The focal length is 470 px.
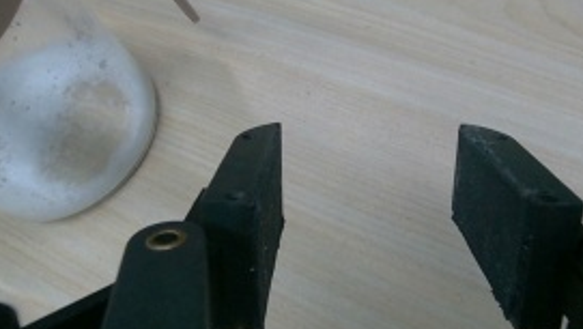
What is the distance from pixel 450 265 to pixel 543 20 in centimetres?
10.3

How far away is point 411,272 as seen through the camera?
0.148 metres

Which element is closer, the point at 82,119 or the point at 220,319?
the point at 220,319

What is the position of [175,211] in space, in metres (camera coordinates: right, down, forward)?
(-0.042, 0.017, 0.177)

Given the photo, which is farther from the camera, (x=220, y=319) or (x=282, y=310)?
(x=282, y=310)

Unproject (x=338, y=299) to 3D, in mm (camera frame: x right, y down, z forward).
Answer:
(15, 43, 151)

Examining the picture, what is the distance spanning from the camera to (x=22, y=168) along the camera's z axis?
0.150 meters

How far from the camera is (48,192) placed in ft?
0.540

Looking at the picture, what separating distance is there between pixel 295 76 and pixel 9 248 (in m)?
0.127

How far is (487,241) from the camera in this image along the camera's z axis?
84mm

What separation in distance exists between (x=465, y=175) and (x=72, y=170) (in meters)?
0.129

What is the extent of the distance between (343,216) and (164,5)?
13.4cm

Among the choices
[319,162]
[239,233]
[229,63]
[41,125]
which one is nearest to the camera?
[239,233]

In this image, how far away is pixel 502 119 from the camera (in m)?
0.160

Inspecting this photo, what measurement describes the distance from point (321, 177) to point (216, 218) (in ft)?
0.319

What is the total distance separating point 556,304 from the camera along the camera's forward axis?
7.2cm

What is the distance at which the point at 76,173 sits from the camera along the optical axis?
16.5cm

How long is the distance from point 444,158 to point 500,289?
0.283ft

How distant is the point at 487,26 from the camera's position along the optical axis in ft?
0.575

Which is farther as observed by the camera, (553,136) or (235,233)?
(553,136)

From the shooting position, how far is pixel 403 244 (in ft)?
0.499

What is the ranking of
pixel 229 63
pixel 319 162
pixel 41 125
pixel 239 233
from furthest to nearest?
pixel 229 63
pixel 319 162
pixel 41 125
pixel 239 233

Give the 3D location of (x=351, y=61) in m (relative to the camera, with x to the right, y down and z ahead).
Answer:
(0.024, -0.041, 0.184)
